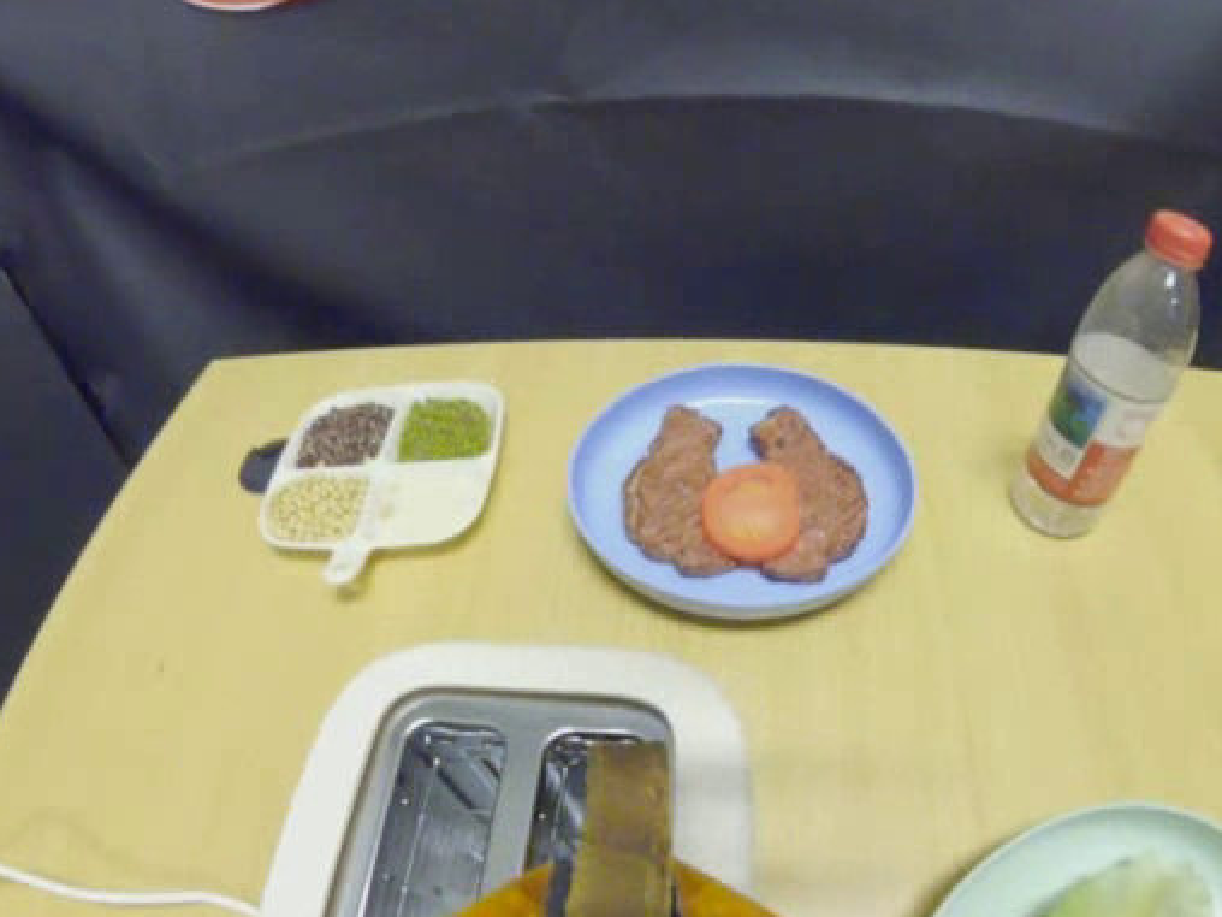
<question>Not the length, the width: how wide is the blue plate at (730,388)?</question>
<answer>20.7 centimetres</answer>
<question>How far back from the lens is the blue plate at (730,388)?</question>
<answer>51.5 centimetres</answer>
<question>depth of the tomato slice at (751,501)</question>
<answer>43.4 centimetres</answer>
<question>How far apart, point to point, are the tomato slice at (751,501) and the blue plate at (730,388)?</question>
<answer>12.2 centimetres</answer>
